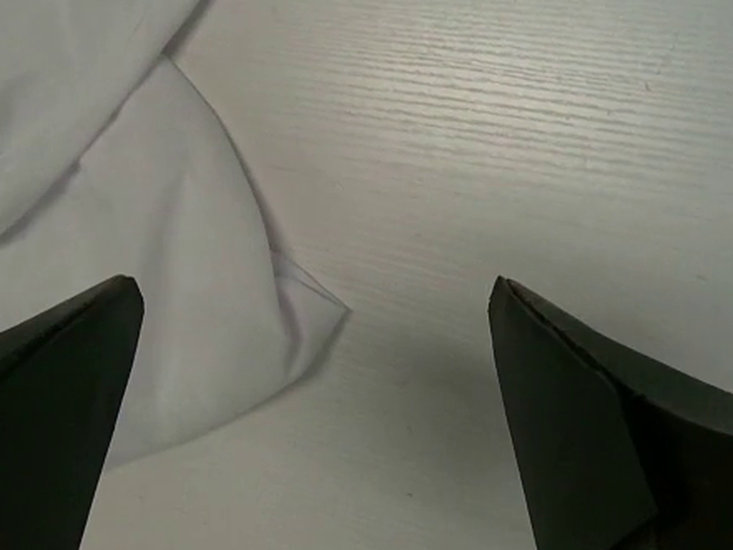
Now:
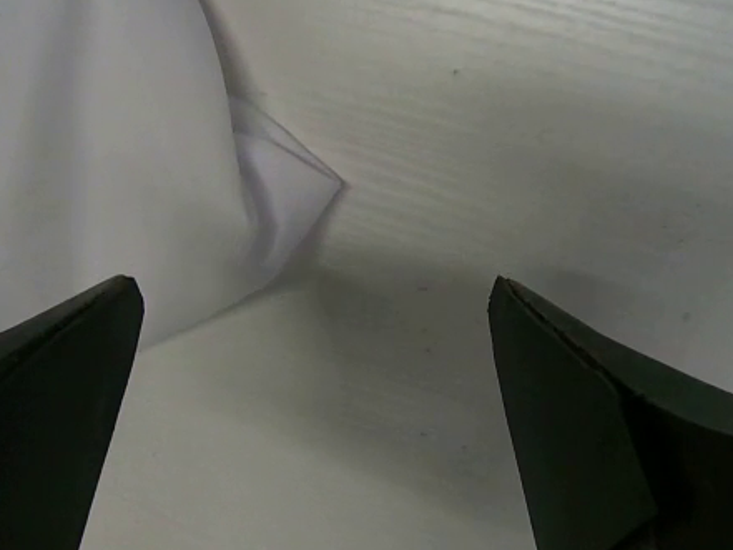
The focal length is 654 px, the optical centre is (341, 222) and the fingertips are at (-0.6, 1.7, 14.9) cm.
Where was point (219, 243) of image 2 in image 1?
[262, 350]
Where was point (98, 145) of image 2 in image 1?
[180, 285]
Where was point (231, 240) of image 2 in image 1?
[271, 348]
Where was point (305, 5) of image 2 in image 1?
[322, 193]
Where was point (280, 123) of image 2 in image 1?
[304, 269]
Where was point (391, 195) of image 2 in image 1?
[382, 317]
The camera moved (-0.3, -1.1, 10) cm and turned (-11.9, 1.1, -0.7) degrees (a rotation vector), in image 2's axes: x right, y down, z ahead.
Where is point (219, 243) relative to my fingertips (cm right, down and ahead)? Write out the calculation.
Match in image 1: (262, 350)
Lens distortion: small
Without the rotation = (262, 350) rotated by (11.9, -1.1, 0.7) degrees = (250, 212)
Disparity in x = 250 - 219 = 31 px
Pixels from centre = 250 - 341 = -91 px
Depth = (focal length * move right - pixels from centre * move ahead) / disparity = (654 * (-0.3) - (-91) * 10) / 31 = (-196.2 - (-910)) / 31 = 713.8 / 31 = 23.0 cm
Right of the camera = (x - centre x) * depth / focal length = (219 - 341) * 23.0 / 654 = -4.3 cm
Down from the camera = (y - centre y) * depth / focal length = (243 - 222) * 23.0 / 654 = 0.7 cm
From the fingertips = (right, down, depth) - fingertips = (-4.3, 0.7, 23.0) - (-0.6, 1.7, 14.9) = (-3.7, -1.0, 8.1) cm
Is that point where the fingertips would close? no
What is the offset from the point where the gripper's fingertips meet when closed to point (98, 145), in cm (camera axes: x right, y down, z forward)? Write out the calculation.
Match in image 1: (180, 285)
Lens distortion: small
Without the rotation = (180, 285) rotated by (11.9, -1.1, 0.7) degrees = (166, 147)
Disparity in x = 166 - 98 = 68 px
Pixels from centre = 166 - 341 = -175 px
Depth = (focal length * move right - pixels from centre * move ahead) / disparity = (654 * (-0.3) - (-175) * 10) / 68 = (-196.2 - (-1750)) / 68 = 1553.8 / 68 = 22.8 cm
Right of the camera = (x - centre x) * depth / focal length = (98 - 341) * 22.8 / 654 = -8.5 cm
Down from the camera = (y - centre y) * depth / focal length = (145 - 222) * 22.8 / 654 = -2.7 cm
From the fingertips = (right, down, depth) - fingertips = (-8.5, -2.7, 22.8) - (-0.6, 1.7, 14.9) = (-7.9, -4.4, 7.9) cm
Is that point where the fingertips would close? no
